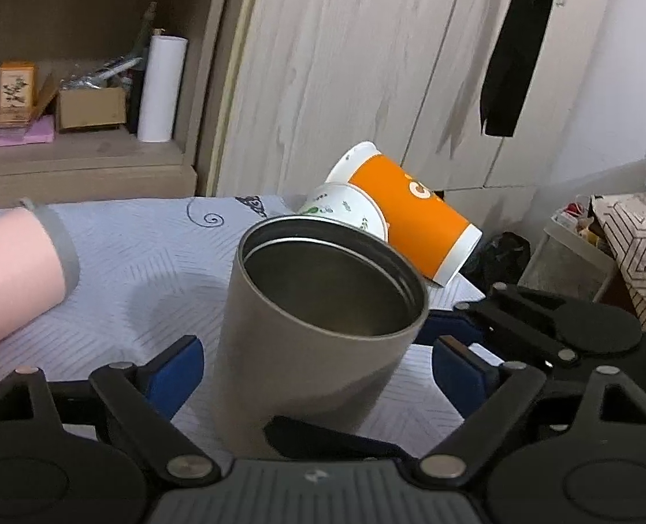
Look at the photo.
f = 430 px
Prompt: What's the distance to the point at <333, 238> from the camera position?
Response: 7.7 in

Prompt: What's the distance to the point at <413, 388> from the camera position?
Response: 10.7 in

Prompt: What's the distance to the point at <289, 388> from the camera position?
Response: 5.9 in

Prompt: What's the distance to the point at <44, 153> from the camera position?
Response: 21.8 in

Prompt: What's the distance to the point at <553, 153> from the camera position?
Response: 50.0 in

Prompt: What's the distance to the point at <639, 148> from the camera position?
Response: 41.0 in

